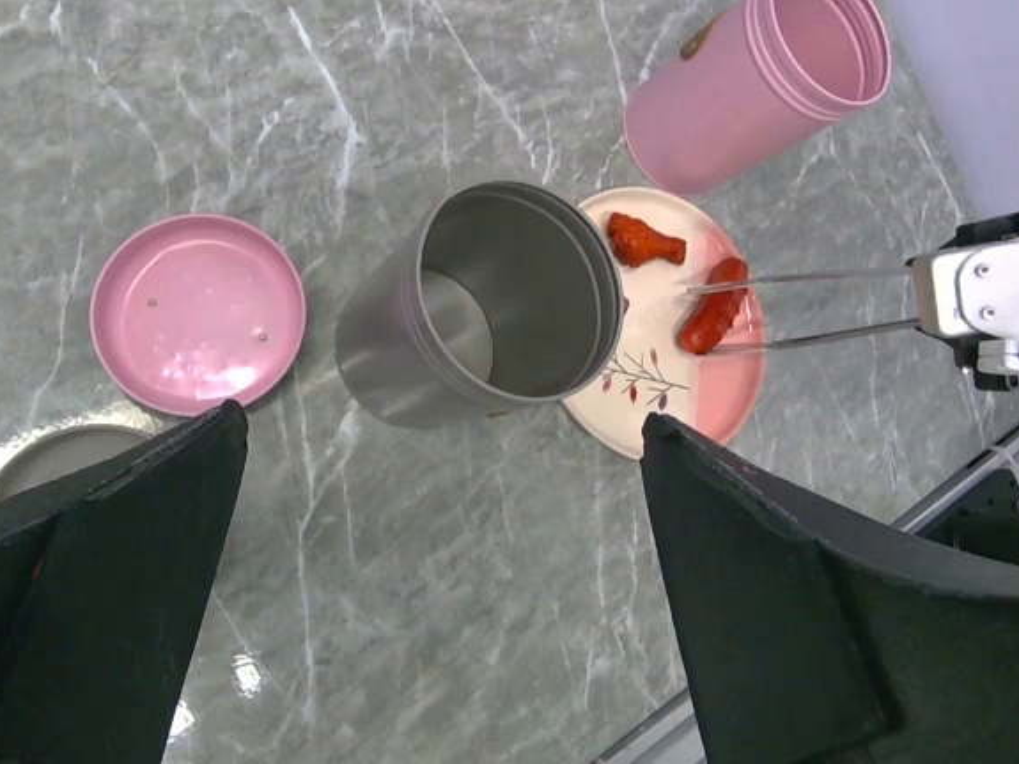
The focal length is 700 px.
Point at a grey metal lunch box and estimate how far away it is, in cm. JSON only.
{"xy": [490, 302], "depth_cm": 44.8}
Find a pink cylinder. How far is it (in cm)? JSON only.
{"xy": [764, 70], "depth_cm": 43.2}
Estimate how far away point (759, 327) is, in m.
0.555
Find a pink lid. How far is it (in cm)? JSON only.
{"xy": [195, 305], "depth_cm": 39.5}
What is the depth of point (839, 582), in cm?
7.0
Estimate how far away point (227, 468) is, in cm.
14.0
